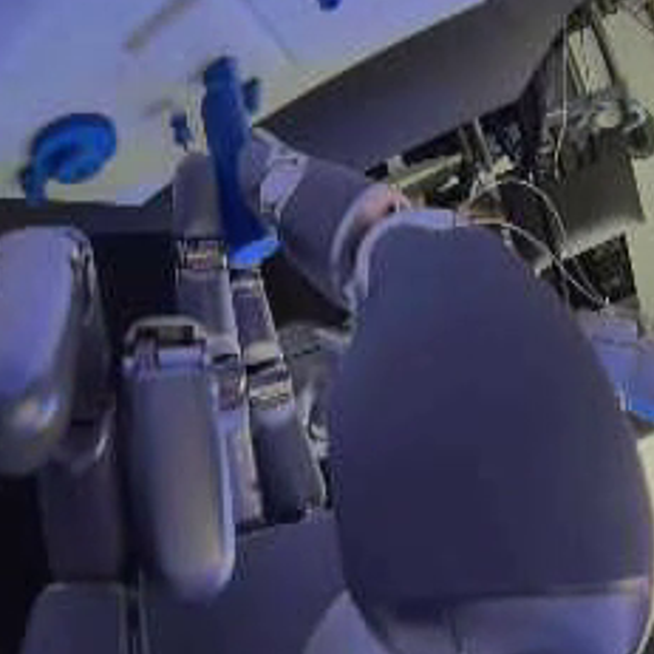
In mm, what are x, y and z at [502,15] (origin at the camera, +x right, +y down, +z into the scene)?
(169, -237, 294)

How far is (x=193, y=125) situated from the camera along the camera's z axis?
0.268m

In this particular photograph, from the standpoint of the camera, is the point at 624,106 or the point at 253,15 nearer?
the point at 253,15

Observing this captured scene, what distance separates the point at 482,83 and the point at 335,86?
0.270 metres

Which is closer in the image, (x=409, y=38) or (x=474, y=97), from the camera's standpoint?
(x=409, y=38)

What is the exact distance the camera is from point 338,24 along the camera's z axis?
22.7cm

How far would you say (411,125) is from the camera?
529mm

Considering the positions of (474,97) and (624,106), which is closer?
(474,97)

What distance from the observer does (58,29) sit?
0.428ft

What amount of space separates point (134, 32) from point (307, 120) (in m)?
0.234

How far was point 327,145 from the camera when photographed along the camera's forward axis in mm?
468

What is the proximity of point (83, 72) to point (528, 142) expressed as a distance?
0.788m

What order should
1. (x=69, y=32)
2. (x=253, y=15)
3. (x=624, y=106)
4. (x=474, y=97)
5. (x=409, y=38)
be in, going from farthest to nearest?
(x=624, y=106) → (x=474, y=97) → (x=409, y=38) → (x=253, y=15) → (x=69, y=32)

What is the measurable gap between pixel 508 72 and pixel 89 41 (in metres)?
0.510

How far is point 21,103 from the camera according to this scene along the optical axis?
156 mm

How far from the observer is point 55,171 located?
0.684 feet

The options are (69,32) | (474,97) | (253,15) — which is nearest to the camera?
(69,32)

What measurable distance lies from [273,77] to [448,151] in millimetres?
1397

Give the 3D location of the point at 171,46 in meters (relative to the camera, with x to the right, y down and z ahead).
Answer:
(-0.089, -0.126, 0.183)

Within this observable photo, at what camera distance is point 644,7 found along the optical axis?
161.8 cm

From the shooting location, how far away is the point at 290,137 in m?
0.394

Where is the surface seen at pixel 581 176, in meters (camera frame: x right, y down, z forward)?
(1.019, -0.468, 1.274)

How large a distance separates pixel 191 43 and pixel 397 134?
0.413 m
